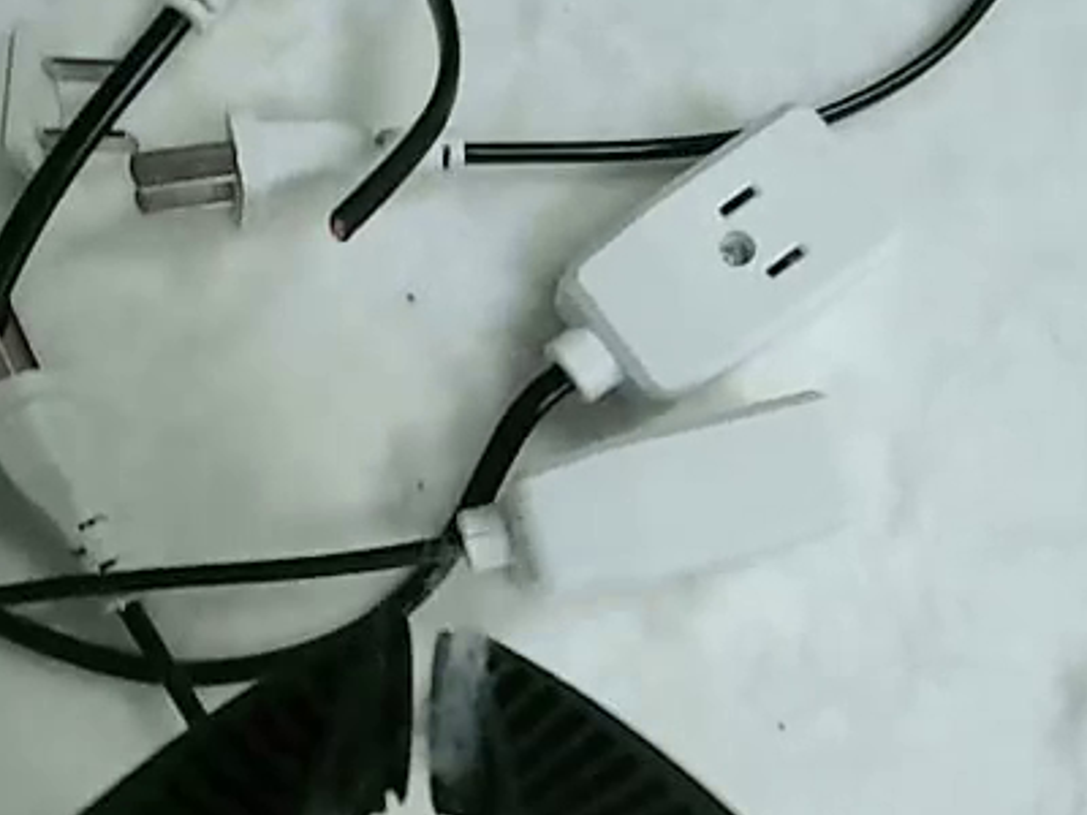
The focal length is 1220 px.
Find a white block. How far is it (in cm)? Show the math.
Pixel: (669, 506)
Endpoints: (469, 553), (841, 462)
Size in the image = √((841 − 469)² + (553 − 462)²) = 383 px
Actual size ≈ 6.0 cm
Depth = focal length × actual size / size in the image = 1220 × 6.0 / 383 = 19.1 cm
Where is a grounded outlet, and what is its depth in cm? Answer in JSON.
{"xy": [729, 262], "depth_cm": 19.6}
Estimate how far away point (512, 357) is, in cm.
20.7
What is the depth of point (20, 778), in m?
0.186
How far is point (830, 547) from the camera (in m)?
0.204
